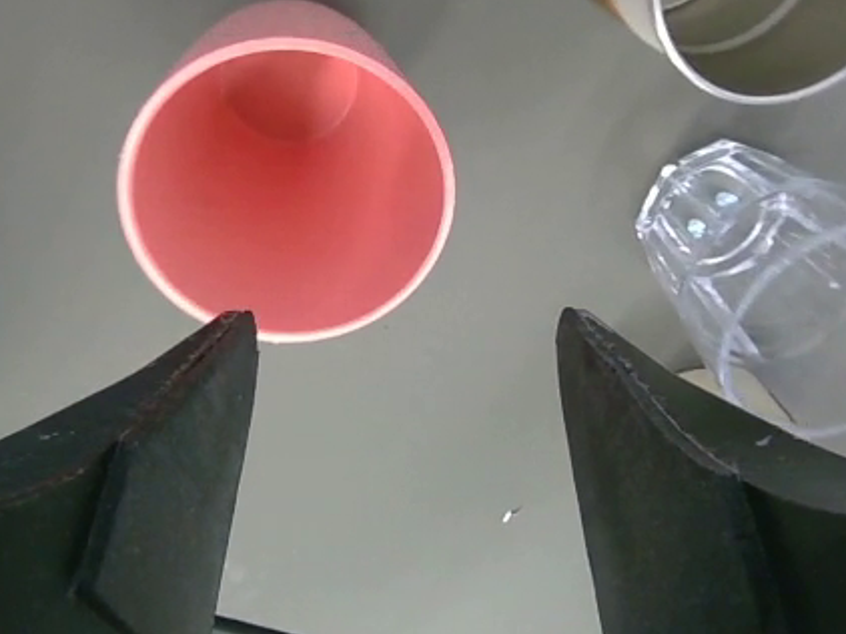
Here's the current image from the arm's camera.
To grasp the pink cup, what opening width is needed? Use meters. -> 0.078
